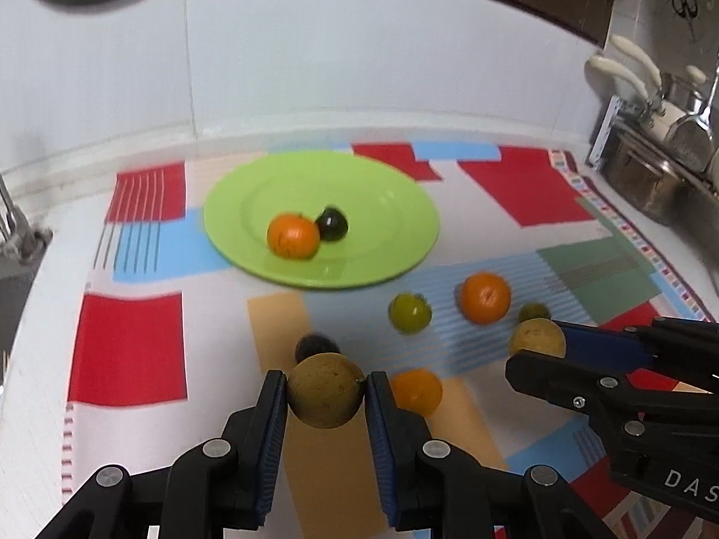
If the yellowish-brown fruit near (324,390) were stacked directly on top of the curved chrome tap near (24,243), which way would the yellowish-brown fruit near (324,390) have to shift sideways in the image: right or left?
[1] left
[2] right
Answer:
1
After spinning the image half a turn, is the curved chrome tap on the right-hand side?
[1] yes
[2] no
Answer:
1
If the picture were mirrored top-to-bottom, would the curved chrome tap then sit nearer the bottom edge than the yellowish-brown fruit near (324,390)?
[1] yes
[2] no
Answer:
1
